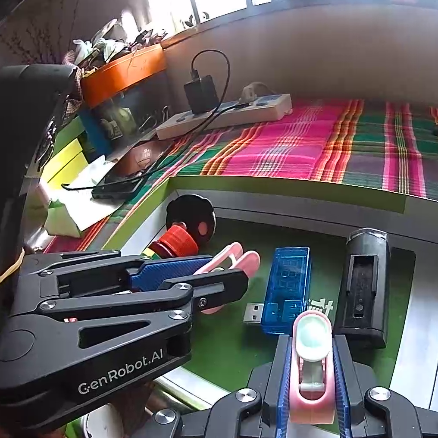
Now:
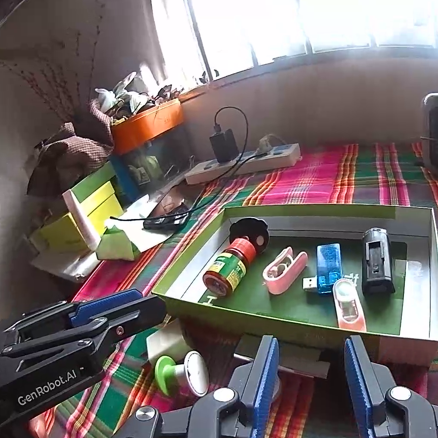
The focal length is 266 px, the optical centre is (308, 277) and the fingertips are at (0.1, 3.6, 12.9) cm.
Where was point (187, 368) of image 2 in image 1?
[87, 427]
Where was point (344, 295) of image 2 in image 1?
[309, 345]
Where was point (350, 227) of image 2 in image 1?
[334, 216]
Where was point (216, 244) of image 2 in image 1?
[155, 227]
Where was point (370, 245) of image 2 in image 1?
[357, 261]
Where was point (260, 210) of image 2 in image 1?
[217, 182]
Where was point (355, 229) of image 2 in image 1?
[341, 220]
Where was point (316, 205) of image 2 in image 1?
[292, 181]
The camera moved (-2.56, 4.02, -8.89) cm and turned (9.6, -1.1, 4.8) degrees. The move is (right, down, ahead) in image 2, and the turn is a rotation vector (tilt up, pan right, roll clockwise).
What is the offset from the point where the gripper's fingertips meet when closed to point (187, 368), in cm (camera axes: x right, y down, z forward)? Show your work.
In image 1: (87, 427)
Lens distortion: too large to triangulate
Estimated depth ≈ 16.1 cm
Right of the camera ≈ -8.3 cm
Down from the camera ≈ 6.2 cm
From the fingertips = (right, down, depth) − fingertips = (-8.3, 6.2, 16.1) − (0.1, 3.6, 12.9) = (-8.4, 2.6, 3.2) cm
Is that point where the fingertips would close? no
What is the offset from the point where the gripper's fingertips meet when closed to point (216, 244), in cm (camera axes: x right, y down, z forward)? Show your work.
In image 1: (155, 227)
Lens distortion: too large to triangulate
Estimated depth ≈ 30.4 cm
Right of the camera ≈ -11.1 cm
Down from the camera ≈ -4.0 cm
From the fingertips = (right, down, depth) − fingertips = (-11.1, -4.0, 30.4) − (0.1, 3.6, 12.9) = (-11.2, -7.6, 17.5) cm
Is that point where the fingertips would close? no
